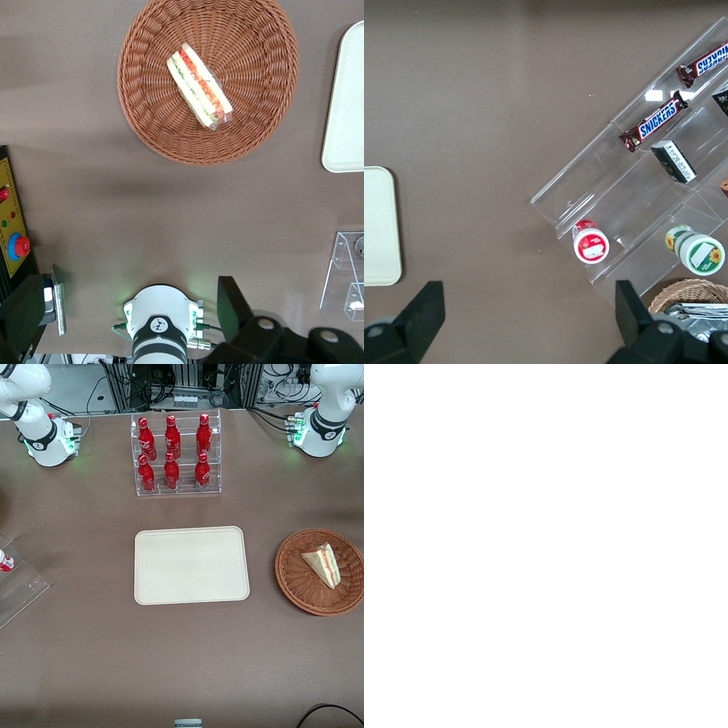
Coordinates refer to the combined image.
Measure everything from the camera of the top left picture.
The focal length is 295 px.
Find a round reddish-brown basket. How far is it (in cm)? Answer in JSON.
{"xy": [146, 114], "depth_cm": 53.8}
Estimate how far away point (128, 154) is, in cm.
59.5
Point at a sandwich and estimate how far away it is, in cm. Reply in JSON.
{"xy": [199, 85], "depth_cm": 45.0}
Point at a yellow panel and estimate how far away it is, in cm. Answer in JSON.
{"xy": [5, 220], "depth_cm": 57.8}
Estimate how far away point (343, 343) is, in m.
0.092
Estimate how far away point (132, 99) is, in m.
0.508
